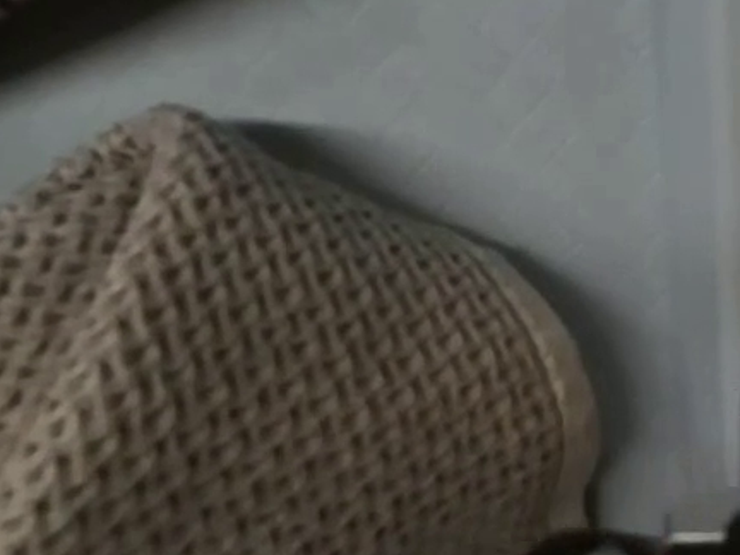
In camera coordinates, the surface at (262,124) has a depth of 0.233 m.
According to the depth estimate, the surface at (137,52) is 0.234 m from the camera.
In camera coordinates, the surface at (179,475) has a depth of 0.179 m.
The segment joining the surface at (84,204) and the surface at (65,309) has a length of 0.018 m.
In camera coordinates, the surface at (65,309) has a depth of 0.192 m.
